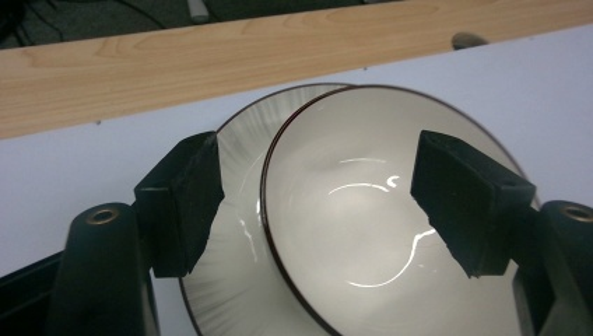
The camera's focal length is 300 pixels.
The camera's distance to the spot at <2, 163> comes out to 176 mm.
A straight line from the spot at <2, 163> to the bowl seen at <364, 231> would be 216 mm long.
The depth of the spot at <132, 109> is 225 mm.
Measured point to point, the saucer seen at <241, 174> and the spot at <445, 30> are 283 mm apart.
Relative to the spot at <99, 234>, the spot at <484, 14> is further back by 282 mm.
